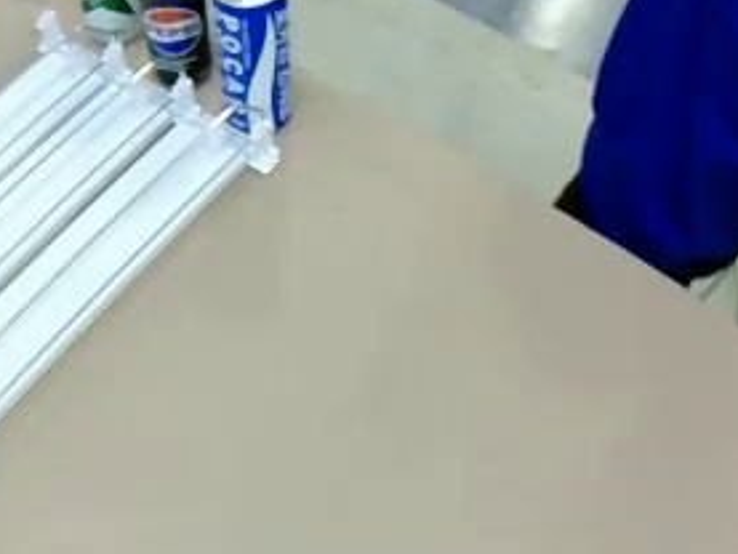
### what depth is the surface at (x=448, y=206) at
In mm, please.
706 millimeters or so.

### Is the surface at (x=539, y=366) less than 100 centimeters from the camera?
Yes

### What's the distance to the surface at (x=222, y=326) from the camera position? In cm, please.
Around 64.3 centimeters.

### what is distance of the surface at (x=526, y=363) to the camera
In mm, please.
Roughly 638 millimeters from the viewpoint.

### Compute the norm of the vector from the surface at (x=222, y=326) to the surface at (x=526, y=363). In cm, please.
It's about 20.4 centimeters.

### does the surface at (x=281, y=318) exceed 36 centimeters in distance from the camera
Yes

